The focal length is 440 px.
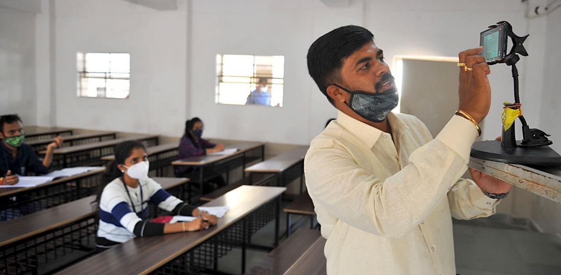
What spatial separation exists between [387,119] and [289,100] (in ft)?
16.5

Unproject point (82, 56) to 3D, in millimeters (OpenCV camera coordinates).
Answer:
(-3221, -1320, 7161)

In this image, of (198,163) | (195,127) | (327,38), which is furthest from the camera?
(195,127)

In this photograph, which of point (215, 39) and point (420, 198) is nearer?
point (420, 198)

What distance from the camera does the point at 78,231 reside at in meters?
2.91

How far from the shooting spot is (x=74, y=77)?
7.19 m

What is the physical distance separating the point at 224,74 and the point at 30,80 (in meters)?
3.43

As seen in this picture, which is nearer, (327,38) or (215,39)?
(327,38)

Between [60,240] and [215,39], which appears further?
[215,39]

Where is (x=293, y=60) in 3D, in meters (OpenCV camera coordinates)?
(0.18, -1.04, 5.93)

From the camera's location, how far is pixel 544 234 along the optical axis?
2.64m

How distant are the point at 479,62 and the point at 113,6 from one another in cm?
704

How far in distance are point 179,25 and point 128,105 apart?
154cm

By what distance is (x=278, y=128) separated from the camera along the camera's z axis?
20.2 ft

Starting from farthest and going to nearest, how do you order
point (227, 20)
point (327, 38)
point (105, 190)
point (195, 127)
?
point (227, 20)
point (195, 127)
point (105, 190)
point (327, 38)

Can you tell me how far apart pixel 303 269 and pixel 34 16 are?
23.5 ft

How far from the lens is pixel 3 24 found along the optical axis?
22.3 ft

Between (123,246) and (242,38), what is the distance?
4.49 m

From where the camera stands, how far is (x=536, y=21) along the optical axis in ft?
15.8

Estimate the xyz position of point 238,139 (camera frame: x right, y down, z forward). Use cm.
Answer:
(-61, 2, 635)

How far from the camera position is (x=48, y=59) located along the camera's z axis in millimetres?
7248

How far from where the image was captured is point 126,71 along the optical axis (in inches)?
269

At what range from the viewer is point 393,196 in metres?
0.68
